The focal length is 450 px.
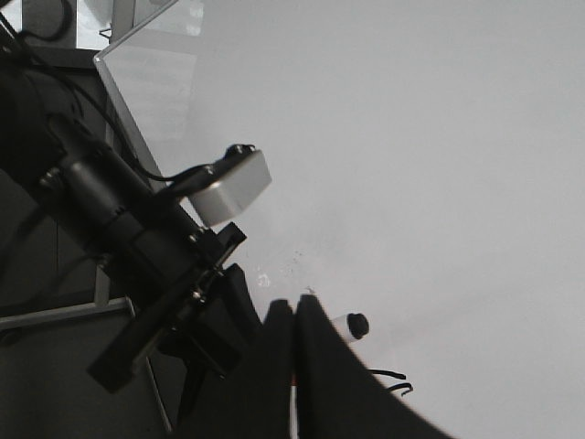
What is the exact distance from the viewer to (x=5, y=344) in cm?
137.3

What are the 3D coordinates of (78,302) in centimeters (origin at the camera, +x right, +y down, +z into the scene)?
(-66.6, 28.1, 137.6)

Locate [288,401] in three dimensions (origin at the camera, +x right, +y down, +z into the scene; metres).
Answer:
(-0.001, 0.030, 0.070)

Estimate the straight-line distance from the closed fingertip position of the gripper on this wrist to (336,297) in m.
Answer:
0.299

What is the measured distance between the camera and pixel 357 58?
55.6 cm

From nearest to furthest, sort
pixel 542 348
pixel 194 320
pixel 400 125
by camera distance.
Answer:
pixel 194 320 → pixel 542 348 → pixel 400 125

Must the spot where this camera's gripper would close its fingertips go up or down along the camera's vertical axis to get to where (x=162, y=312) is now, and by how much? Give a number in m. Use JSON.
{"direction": "down", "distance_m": 0.026}

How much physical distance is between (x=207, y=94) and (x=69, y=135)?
1.334 feet

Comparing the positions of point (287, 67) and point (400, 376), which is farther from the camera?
point (287, 67)

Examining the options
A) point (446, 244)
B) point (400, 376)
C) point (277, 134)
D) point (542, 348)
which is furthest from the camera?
point (277, 134)

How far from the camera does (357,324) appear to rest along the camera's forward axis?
27.9 cm

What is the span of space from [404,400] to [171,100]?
53.0 cm

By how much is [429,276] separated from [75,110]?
29.6 cm

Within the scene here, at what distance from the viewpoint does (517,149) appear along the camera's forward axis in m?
0.412

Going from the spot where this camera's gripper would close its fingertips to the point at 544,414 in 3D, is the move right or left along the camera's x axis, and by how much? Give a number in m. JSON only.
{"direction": "right", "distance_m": 0.168}

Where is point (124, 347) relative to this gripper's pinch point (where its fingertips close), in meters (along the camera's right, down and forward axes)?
(-0.090, 0.039, 0.117)

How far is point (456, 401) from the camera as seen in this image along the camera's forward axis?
1.087ft

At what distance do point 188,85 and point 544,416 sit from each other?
59.7 centimetres

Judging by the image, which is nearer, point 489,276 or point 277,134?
point 489,276

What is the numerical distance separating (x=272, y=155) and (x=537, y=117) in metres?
0.277

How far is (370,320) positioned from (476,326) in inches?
3.32

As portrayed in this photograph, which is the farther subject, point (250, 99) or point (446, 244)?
point (250, 99)

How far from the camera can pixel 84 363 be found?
1320 mm

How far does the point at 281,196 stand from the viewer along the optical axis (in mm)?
496

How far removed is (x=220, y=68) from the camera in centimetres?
66.8

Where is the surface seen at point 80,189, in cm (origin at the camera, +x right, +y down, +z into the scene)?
(-12.6, -1.2, 26.3)

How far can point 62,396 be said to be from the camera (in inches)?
49.43
